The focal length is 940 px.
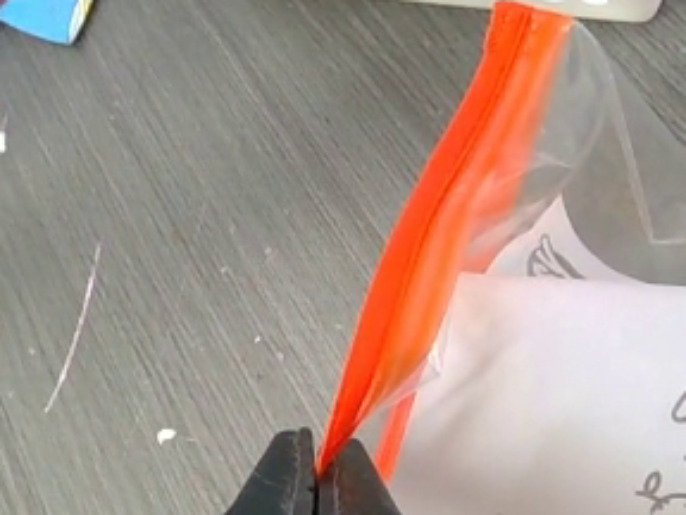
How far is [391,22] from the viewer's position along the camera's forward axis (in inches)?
14.37

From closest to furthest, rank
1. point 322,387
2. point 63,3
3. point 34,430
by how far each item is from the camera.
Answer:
point 322,387, point 34,430, point 63,3

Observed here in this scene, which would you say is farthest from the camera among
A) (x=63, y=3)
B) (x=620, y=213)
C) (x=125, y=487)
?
(x=63, y=3)

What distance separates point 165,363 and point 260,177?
85mm

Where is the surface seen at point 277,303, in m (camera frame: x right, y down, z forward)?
(-0.025, 0.018, 0.361)

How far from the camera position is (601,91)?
0.310 m

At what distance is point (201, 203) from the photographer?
1.292 feet

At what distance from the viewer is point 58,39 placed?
1.504 ft

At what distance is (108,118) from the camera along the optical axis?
43.5 centimetres

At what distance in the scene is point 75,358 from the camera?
41.1 centimetres

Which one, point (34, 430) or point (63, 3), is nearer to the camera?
point (34, 430)

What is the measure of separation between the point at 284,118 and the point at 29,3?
174 millimetres

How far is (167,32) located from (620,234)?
0.234 metres

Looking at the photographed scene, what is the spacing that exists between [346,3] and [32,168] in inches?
7.03

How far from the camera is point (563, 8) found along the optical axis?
31.5 cm

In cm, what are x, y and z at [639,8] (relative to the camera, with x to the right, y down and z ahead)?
(9.2, -7.7, 30.0)

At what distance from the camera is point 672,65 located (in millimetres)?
304

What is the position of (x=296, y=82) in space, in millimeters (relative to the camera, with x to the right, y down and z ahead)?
(-19, -69, 383)

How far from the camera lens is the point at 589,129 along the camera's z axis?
0.995ft

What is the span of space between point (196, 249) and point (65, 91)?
4.85 inches

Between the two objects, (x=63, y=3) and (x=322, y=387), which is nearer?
(x=322, y=387)

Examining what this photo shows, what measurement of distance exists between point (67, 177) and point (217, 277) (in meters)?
0.108
